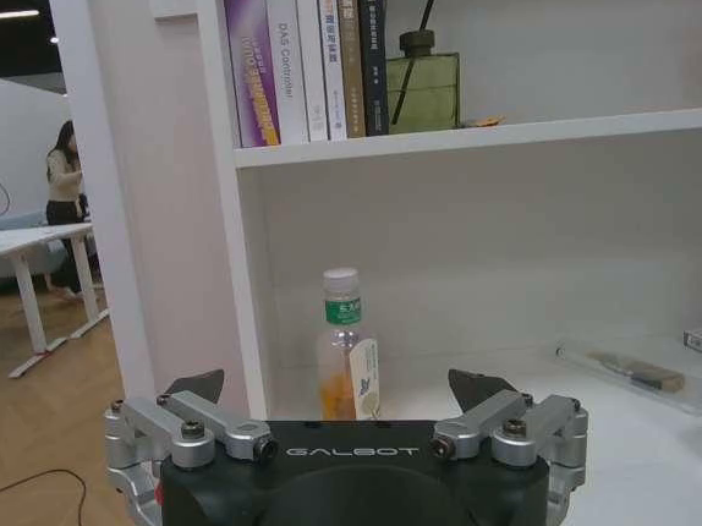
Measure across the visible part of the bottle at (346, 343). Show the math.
True size ≈ 6.5 cm
Opposite edges: (318, 345), (375, 343)
Size in pixels = sqrt((375 - 318)^2 + (345 - 343)^2) = 57 px
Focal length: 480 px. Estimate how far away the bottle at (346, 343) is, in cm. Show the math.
Distance = focal length * true size / size in pixels = 480 * 6.5 / 57 = 54.7 cm
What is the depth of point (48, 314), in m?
3.797
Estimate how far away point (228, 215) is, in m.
0.480
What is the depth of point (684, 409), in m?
0.570
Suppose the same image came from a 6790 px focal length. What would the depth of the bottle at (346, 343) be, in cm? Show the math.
Distance = focal length * true size / size in pixels = 6790 * 6.5 / 57 = 774.3 cm
